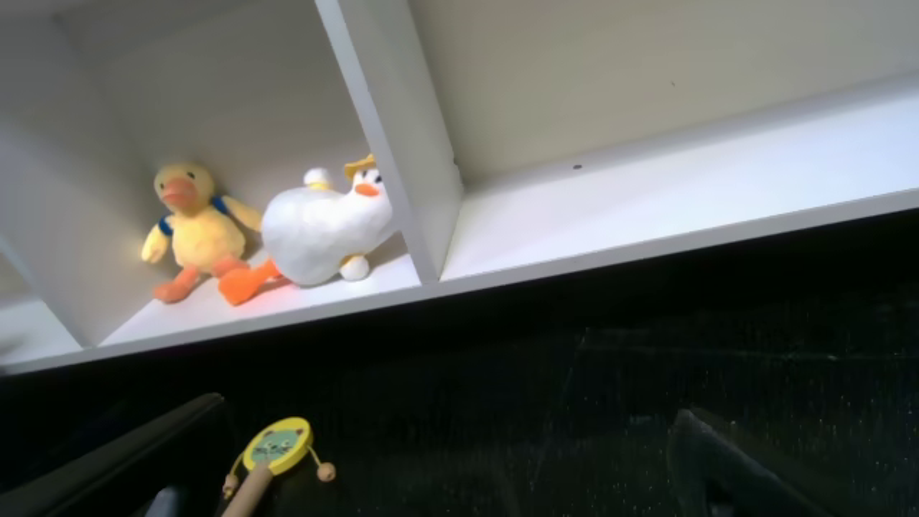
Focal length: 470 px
[request] My hand camera: how far up or down to the rattle located at (279, 447) from my aim?
[reply] Down 0.199 m.
[request] Which way is the yellow duck located at (208, 241) from the fingertips, left or right, and how far?
[reply] Left 0.242 m.
[request] How far does the hand need to go straight ahead to be even with the yellow duck located at (208, 241)?
[reply] 0.323 m.
